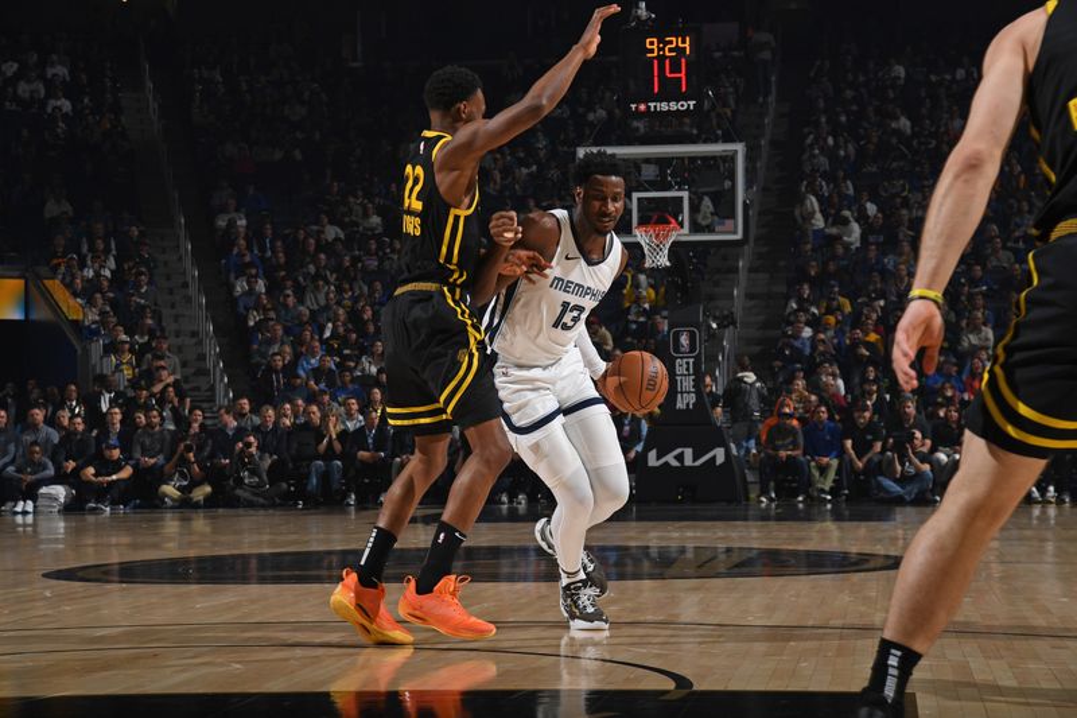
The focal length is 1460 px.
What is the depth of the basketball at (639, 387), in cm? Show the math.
Endpoints: (602, 383), (668, 383)
True size: about 30.4 cm
Size in pixels = 668 - 602 = 66 px
Distance = focal length * true size / size in pixels = 1460 * 30.4 / 66 = 672.5 cm
